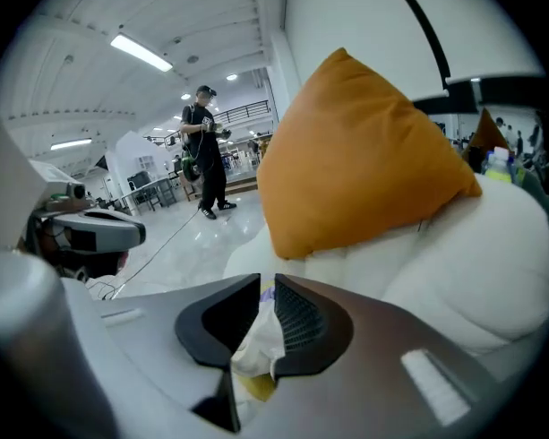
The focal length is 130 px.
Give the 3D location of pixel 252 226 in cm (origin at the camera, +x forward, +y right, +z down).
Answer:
(146.0, -24.4, 7.4)

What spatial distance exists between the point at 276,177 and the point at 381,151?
27.5 cm

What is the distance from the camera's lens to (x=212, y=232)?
1.501 meters

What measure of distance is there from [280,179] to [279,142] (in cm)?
10.5

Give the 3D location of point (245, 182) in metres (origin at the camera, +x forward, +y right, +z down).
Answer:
(2.861, -0.628, -0.815)

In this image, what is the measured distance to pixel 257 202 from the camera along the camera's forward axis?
81.72 inches

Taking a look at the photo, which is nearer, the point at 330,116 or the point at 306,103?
the point at 330,116

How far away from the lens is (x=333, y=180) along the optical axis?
223 millimetres

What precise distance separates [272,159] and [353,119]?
25.6cm

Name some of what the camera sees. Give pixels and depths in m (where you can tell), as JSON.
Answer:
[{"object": "white padded seat", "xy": [485, 274]}, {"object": "person", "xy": [204, 148]}, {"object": "orange cushion", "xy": [361, 157], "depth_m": 0.169}]

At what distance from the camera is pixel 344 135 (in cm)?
18.2

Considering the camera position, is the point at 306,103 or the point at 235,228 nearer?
the point at 306,103

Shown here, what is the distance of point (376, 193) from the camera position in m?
0.177

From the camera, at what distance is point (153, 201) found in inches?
139.94

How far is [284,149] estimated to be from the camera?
12.69 inches

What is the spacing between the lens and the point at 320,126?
0.216 meters

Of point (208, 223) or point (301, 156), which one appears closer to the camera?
point (301, 156)

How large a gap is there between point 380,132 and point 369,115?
0.036 metres
